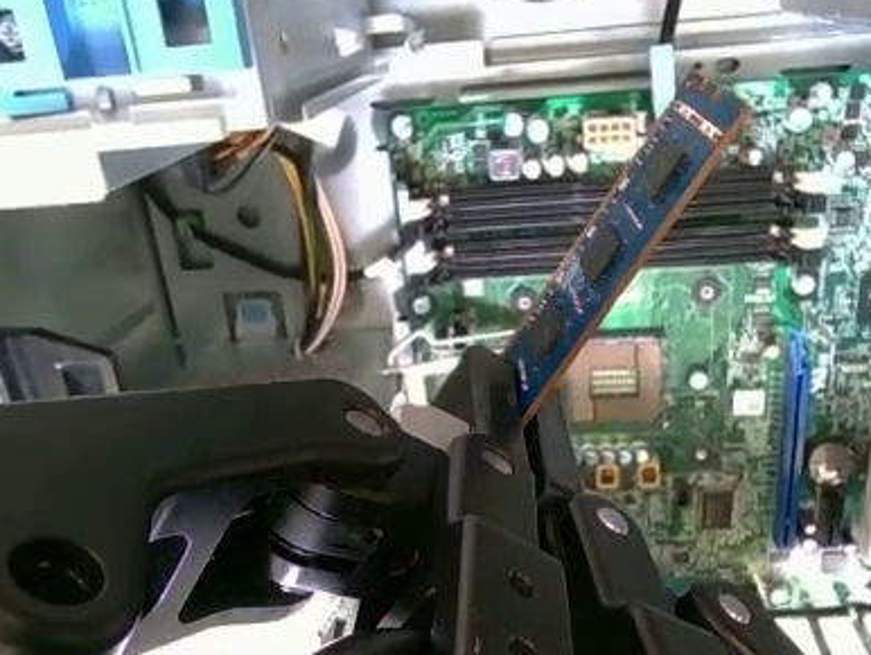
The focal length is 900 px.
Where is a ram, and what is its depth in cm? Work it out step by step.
Pixel: (623, 256)
Edge pixels: (515, 388), (723, 90)
Apparent span = √((723 - 515)² + (388 - 90)²) = 363 px
Actual span ≈ 5.6 cm
Distance = focal length · actual span / apparent span = 900 · 5.6 / 363 = 13.9 cm
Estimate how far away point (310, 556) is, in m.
0.107
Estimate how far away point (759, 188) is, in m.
0.339
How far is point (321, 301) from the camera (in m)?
0.372
